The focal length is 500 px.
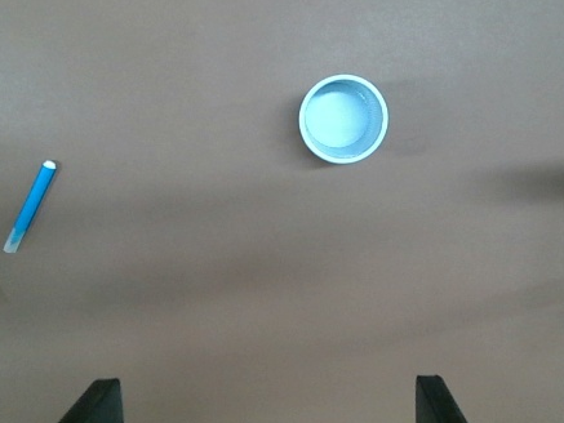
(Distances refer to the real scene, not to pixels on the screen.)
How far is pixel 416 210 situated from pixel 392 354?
196 mm

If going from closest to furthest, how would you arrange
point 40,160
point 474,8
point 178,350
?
point 474,8 → point 40,160 → point 178,350

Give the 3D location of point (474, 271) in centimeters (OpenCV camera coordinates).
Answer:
(24.6, 7.7, 62.8)

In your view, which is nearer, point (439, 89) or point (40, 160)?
point (439, 89)

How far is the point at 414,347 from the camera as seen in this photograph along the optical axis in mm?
656

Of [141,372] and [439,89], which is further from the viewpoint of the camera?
[141,372]

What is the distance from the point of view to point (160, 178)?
631mm

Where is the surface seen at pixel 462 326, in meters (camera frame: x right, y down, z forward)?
(0.237, 0.151, 0.645)

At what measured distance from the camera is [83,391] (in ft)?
2.307

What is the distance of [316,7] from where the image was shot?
1.889ft

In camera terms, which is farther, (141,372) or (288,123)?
(141,372)

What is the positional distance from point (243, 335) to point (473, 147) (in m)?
0.380

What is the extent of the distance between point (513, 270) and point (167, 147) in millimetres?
463

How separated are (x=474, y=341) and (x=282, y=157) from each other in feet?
1.142

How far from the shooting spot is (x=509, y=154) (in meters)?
0.595

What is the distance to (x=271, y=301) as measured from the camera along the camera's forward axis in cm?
65.6

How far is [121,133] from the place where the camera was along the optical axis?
2.044ft

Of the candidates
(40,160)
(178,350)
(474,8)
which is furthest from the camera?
(178,350)

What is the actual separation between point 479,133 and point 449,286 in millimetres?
198

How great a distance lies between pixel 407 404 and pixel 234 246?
12.53 inches

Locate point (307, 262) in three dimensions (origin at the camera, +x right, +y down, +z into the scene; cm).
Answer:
(3.3, 6.5, 64.1)

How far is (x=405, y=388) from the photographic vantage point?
66.9 cm

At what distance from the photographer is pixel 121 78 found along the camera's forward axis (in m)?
0.609
